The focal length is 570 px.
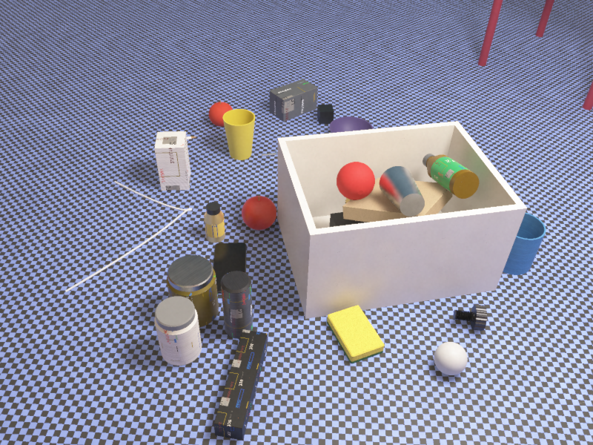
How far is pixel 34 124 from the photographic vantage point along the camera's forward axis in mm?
1590

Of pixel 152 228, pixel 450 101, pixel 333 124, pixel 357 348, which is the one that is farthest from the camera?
pixel 450 101

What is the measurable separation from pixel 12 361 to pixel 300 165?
663 millimetres

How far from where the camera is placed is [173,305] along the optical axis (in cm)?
96.8

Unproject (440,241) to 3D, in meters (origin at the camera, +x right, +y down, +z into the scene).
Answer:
(0.262, 0.034, 1.031)

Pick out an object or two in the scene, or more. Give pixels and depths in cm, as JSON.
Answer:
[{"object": "box", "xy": [241, 386], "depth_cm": 93.9}, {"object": "bottle", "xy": [451, 175], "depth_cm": 110.1}]

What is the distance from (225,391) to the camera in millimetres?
931

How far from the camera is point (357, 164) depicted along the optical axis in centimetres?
111.6

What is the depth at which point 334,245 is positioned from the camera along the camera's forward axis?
38.62 inches

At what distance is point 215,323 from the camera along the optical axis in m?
1.083

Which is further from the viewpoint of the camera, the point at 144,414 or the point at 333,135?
the point at 333,135

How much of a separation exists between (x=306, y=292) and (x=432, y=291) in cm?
26.1

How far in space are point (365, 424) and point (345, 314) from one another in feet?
0.699

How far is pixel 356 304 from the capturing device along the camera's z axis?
3.610 feet

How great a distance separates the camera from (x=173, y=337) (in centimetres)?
95.1

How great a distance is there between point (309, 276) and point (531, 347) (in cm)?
44.0

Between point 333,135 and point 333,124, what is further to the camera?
point 333,124

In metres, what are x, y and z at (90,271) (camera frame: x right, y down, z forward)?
(-0.428, 0.102, 1.175)
